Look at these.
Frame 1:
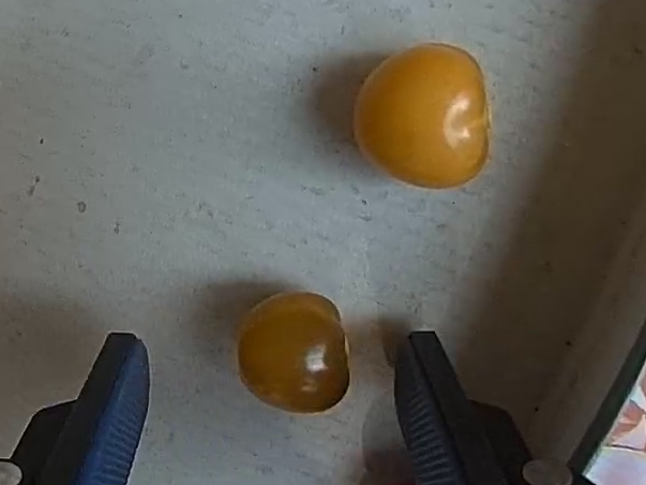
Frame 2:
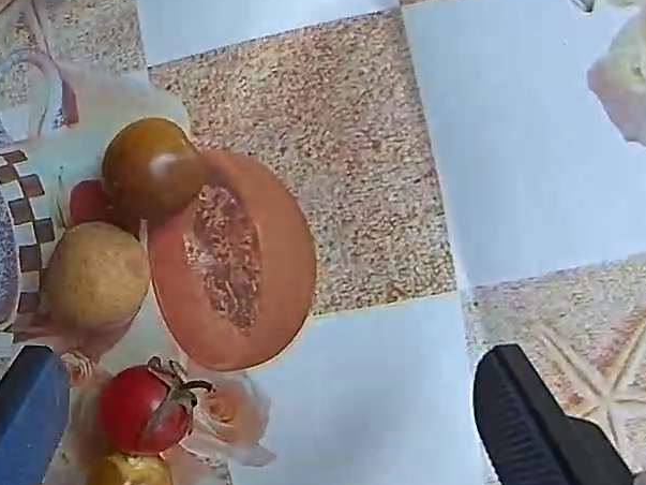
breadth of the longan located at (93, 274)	2 cm
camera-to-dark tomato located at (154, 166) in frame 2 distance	14 cm
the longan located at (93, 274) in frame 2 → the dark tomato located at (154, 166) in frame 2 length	3 cm
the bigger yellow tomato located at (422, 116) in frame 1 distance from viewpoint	10 cm
